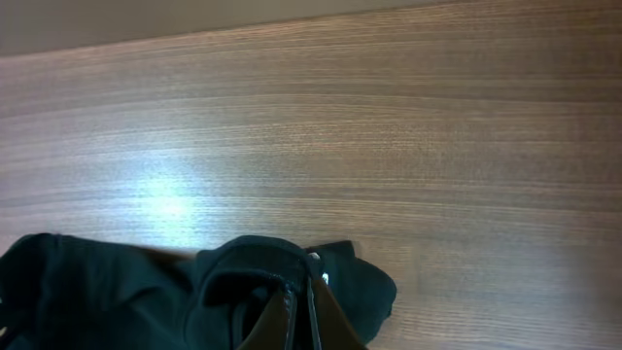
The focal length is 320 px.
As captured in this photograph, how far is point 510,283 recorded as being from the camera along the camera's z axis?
1.066 ft

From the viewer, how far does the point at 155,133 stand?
42.8 centimetres

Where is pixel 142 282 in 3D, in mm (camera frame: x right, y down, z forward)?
(-203, 133, 384)

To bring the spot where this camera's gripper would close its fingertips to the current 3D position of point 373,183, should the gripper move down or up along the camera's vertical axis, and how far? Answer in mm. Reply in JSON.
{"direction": "up", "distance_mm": 24}

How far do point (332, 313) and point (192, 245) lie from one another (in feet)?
1.197

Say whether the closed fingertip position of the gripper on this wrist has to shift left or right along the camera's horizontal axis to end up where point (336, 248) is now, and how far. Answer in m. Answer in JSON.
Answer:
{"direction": "right", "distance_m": 0.032}

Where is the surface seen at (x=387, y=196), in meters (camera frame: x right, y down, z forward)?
(0.091, 0.026, 0.360)

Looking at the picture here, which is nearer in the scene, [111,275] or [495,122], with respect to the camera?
[495,122]

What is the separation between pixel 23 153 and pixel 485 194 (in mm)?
632

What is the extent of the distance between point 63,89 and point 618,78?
713mm

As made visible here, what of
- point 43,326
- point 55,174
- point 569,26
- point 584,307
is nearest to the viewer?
point 584,307

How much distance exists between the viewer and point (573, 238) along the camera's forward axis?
1.052 ft

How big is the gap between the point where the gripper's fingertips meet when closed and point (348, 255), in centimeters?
25.6

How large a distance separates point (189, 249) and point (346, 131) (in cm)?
24.4

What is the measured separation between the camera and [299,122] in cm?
39.3

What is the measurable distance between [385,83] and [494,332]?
0.296 meters

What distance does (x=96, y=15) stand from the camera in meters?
0.398

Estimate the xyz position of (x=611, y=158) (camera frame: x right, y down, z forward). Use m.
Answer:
(0.317, -0.016, 0.325)

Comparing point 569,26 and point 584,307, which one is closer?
point 584,307

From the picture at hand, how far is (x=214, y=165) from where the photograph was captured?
405mm

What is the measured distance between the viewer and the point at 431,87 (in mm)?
370

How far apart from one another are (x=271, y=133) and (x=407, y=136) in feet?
0.541

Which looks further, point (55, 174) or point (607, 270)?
point (55, 174)

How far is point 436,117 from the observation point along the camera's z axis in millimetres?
364

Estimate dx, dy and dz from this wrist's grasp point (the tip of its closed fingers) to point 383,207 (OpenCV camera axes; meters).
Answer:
(0.086, 0.003, 0.265)

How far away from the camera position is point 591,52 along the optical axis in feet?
1.128

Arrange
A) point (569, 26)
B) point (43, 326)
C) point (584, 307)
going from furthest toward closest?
point (43, 326), point (569, 26), point (584, 307)
